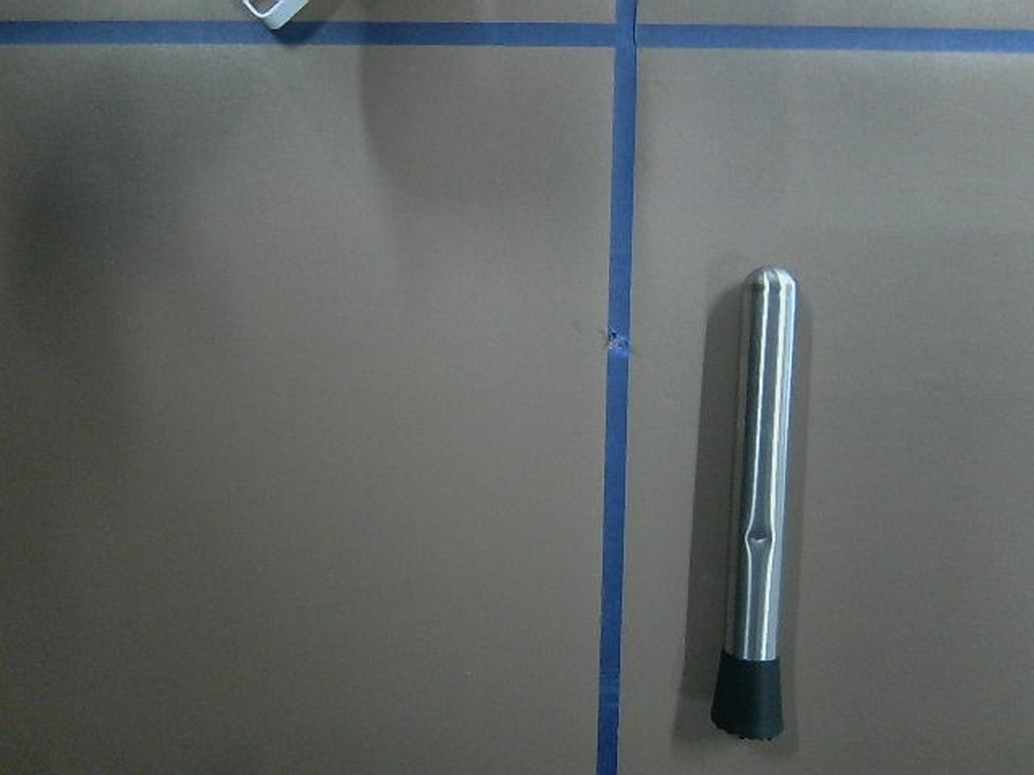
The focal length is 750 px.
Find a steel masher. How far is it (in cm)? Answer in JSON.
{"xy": [761, 507], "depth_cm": 33.5}
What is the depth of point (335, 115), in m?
0.331
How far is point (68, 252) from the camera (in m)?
0.337
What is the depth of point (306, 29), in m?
0.327
